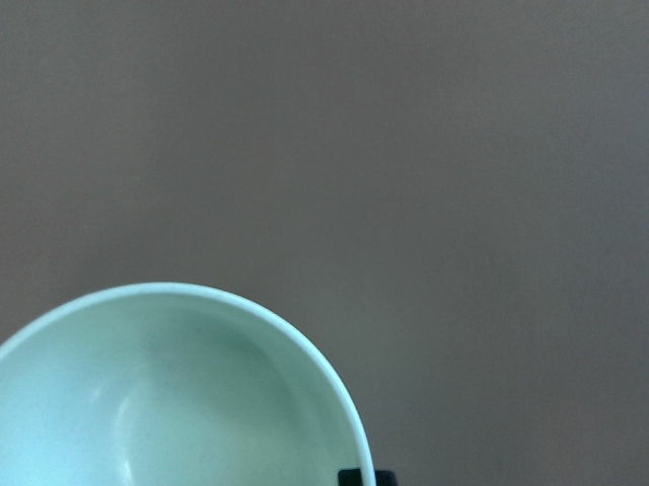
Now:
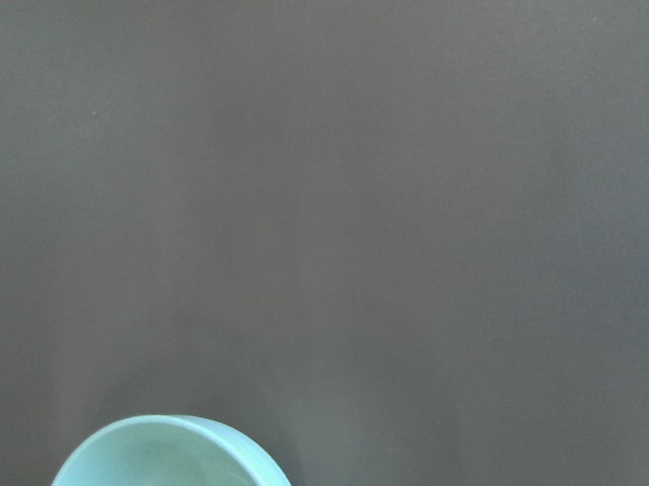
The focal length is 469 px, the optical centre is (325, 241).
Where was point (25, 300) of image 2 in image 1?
out of view
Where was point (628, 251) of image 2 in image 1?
out of view
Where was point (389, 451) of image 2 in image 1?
[380, 382]
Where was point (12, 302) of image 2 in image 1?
out of view
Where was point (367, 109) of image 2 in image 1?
out of view
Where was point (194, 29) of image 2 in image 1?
out of view
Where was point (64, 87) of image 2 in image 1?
out of view
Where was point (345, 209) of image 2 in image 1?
[342, 60]
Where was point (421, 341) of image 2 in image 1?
[433, 243]
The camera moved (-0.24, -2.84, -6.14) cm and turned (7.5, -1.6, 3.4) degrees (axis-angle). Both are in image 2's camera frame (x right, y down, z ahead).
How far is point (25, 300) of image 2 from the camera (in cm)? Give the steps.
Same point in image 1: out of view, so can't triangulate
Depth ~ 30.8 cm
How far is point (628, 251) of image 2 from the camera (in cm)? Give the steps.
Same point in image 1: out of view, so can't triangulate
Depth ~ 20.5 cm
